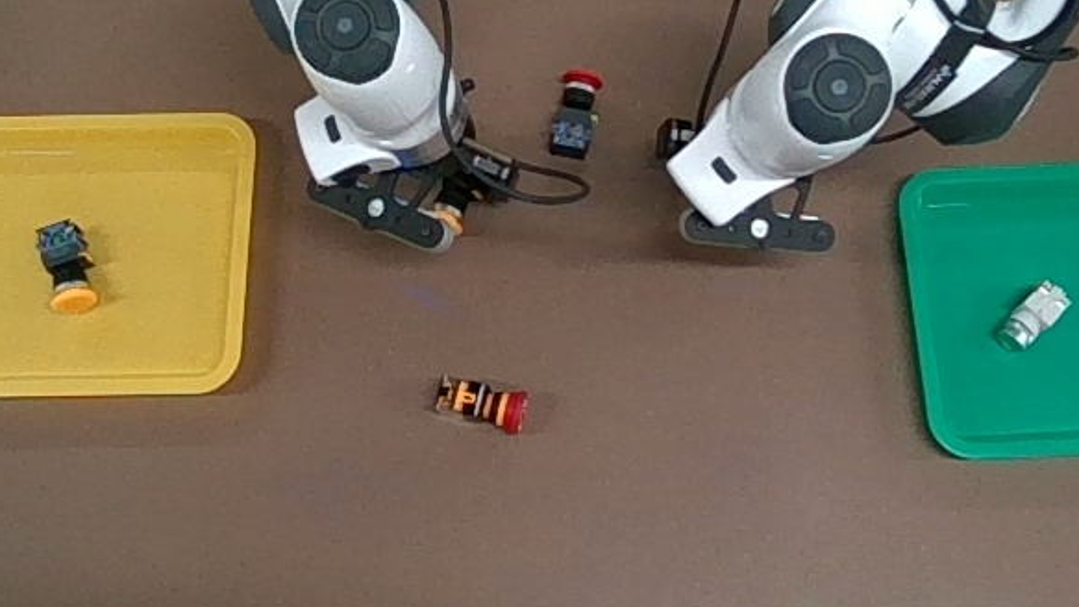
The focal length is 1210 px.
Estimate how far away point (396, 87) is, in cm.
79.4
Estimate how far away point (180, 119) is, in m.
1.128
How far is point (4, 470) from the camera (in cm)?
104.4
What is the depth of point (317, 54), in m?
0.770
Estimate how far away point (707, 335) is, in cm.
108.3
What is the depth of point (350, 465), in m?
1.046
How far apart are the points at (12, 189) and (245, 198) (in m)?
0.223
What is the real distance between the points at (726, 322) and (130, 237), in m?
0.549
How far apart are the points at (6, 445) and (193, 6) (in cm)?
44.9
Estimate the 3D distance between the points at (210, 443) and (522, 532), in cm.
28.3
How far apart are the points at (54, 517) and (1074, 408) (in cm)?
88.5
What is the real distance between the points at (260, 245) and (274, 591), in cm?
30.7
